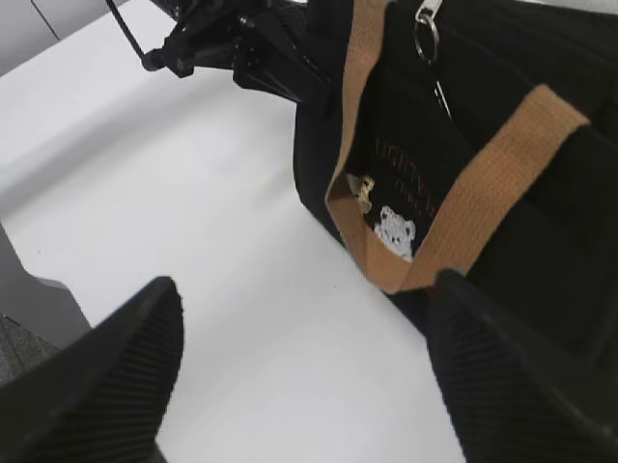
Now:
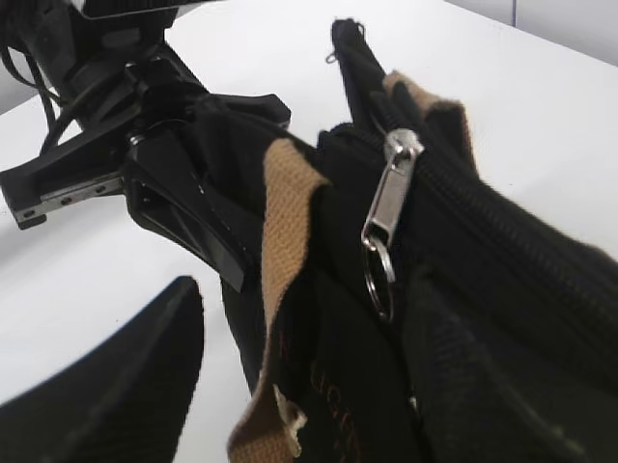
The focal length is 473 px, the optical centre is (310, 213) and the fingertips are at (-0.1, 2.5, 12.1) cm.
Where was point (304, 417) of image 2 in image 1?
[373, 181]
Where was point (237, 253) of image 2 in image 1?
[323, 81]
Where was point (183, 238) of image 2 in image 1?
[277, 88]
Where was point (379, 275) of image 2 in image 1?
[425, 42]
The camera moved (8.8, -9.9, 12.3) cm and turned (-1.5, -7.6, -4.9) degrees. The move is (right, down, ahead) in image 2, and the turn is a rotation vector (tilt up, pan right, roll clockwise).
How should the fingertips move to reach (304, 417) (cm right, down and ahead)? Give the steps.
Match in image 1: (373, 181)
Lens distortion: small
Without the rotation = (373, 181) rotated by (1.5, 7.6, 4.9) degrees = (442, 176)
Shift in y = 176 - 417 = -241 px
Pixels from centre = 176 - 213 = -37 px
Depth = (focal length * move down - pixels from centre * move ahead) / shift = (473 * (-9.9) - (-37) * 12.3) / (-241) = (-4682.7 - (-455.1)) / (-241) = -4227.6 / (-241) = 17.5 cm
Right of the camera = (x - centre x) * depth / focal length = (304 - 310) * 17.5 / 473 = -0.2 cm
Down from the camera = (y - centre y) * depth / focal length = (417 - 213) * 17.5 / 473 = 7.5 cm
Offset = (right, down, depth) - fingertips = (-0.2, 7.5, 17.5) - (-0.1, 2.5, 12.1) = (-0.1, 5.0, 5.4) cm
Between the fingers? no
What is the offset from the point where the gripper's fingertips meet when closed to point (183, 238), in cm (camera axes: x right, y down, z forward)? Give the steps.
Match in image 1: (277, 88)
Lens distortion: small
Without the rotation = (277, 88) rotated by (1.5, 7.6, 4.9) degrees = (351, 75)
Shift in x = 351 - 183 = 168 px
Pixels from centre = 351 - 310 = 41 px
Depth = (focal length * move right - pixels from centre * move ahead) / shift = (473 * 8.8 - 41 * 12.3) / 168 = (4162.4 - 504.3) / 168 = 3658.1 / 168 = 21.8 cm
Right of the camera = (x - centre x) * depth / focal length = (183 - 310) * 21.8 / 473 = -5.9 cm
Down from the camera = (y - centre y) * depth / focal length = (238 - 213) * 21.8 / 473 = 1.2 cm
Offset = (right, down, depth) - fingertips = (-5.9, 1.2, 21.8) - (-0.1, 2.5, 12.1) = (-5.8, -1.3, 9.7) cm
Between the fingers? no
